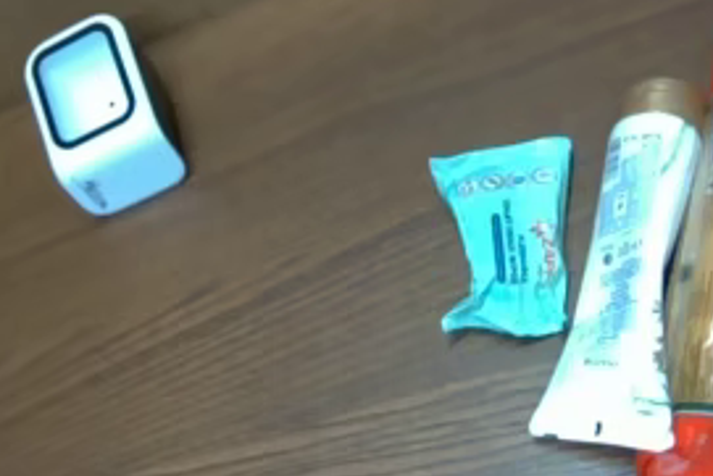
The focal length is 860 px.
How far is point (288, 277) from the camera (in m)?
0.583
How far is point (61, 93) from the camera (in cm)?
64.1
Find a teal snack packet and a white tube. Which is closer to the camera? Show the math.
Teal snack packet: at (506, 180), depth ≈ 51.8 cm
White tube: at (606, 403), depth ≈ 42.9 cm
Compare the depths: 42.9 < 51.8
Closer to the camera: white tube
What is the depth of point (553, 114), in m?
0.551
